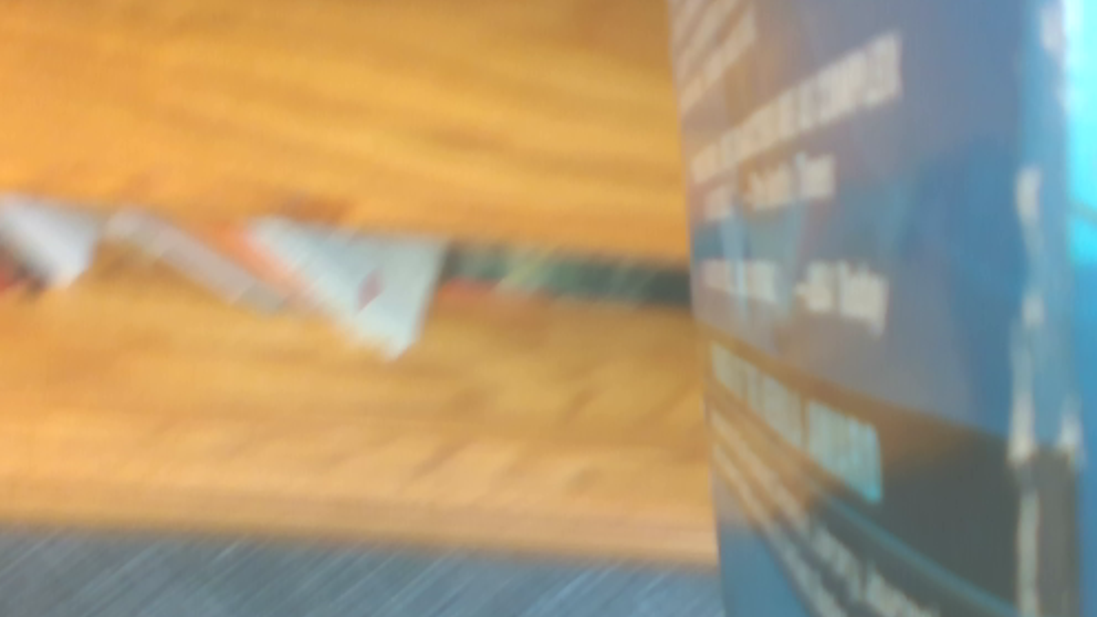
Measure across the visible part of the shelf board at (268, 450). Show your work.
Physical span ≈ 17.3 cm
Endpoints: (264, 532), (277, 318)
Span in pixels = √((277 - 264)² + (532 - 318)²) = 214 px
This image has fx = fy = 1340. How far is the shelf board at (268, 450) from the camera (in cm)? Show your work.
Depth = focal length · physical span / span in pixels = 1340 · 17.3 / 214 = 108.3 cm
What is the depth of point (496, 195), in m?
0.698
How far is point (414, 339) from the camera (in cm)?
110.0
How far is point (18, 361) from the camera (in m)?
1.035
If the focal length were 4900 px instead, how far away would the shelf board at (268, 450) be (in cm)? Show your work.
Depth = focal length · physical span / span in pixels = 4900 · 17.3 / 214 = 396.1 cm
